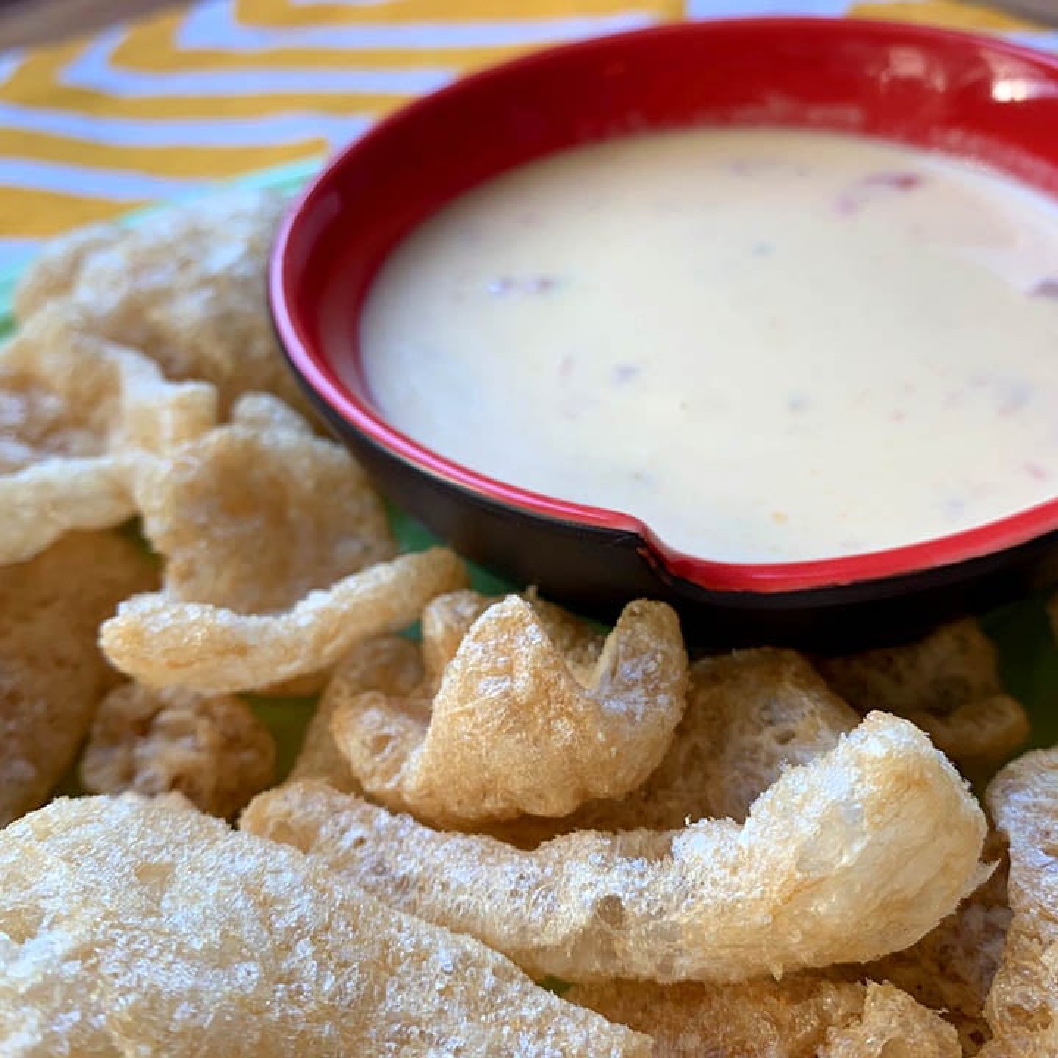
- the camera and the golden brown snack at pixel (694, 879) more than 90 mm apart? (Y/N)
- Y
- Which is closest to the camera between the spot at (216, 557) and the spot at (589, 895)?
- the spot at (589, 895)
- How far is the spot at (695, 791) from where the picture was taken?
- approximately 236 mm
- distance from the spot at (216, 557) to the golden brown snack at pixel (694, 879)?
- approximately 85 mm
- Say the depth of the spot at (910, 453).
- approximately 264 mm
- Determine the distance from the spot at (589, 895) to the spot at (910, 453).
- approximately 82 mm
